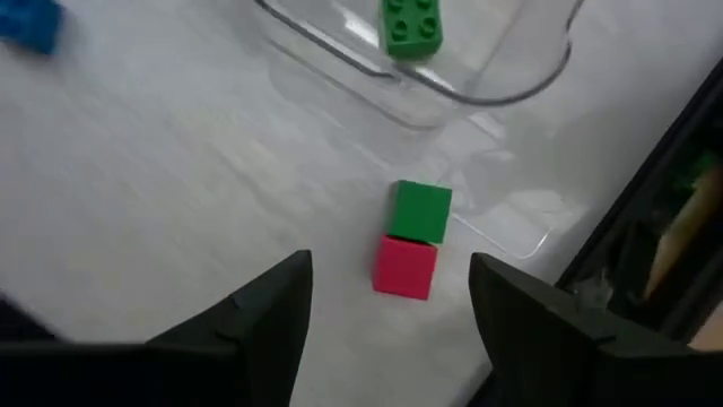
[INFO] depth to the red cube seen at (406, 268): 19.9 cm
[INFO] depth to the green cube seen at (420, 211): 19.4 cm
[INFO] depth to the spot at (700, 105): 21.6 cm
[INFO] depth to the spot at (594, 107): 22.3 cm
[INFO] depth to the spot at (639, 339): 5.7 cm
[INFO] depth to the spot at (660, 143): 22.2 cm
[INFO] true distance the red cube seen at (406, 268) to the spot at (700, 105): 20.1 cm
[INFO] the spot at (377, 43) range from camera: 22.2 cm
